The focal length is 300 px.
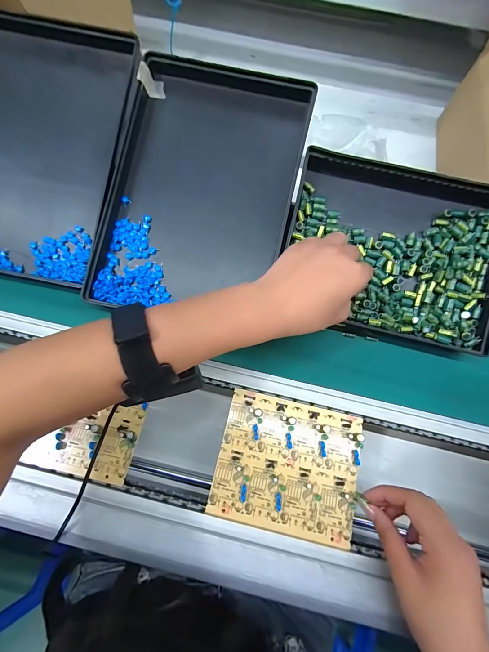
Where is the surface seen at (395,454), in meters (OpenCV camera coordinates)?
(0.205, 0.174, 0.403)

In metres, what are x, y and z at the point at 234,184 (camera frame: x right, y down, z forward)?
(-0.011, -0.160, 0.337)

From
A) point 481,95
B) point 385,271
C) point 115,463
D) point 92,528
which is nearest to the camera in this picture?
point 92,528

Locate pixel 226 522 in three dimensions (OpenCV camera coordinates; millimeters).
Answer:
(-16, 182, 276)

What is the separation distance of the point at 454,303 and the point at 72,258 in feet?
1.37

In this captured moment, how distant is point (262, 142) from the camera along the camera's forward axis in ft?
1.12

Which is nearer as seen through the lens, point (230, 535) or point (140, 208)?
point (230, 535)

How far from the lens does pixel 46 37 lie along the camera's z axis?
0.34 m

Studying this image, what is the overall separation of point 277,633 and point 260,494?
0.20 meters

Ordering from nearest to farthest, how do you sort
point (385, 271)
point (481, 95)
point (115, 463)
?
point (115, 463) < point (385, 271) < point (481, 95)

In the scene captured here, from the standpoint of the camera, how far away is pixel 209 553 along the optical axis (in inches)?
10.47

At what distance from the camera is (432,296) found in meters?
0.32

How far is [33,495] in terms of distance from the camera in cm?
27.0

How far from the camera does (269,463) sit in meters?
0.30

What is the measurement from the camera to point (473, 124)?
18.49 inches

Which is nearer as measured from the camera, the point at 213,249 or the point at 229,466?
the point at 229,466

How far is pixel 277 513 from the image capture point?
11.19 inches

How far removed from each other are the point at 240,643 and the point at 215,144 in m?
0.52

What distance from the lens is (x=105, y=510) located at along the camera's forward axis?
0.845 ft

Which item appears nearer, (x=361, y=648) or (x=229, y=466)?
(x=229, y=466)

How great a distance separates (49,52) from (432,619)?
0.65 metres

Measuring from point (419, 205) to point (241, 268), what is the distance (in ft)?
0.71

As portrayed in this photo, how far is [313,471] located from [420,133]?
679 mm
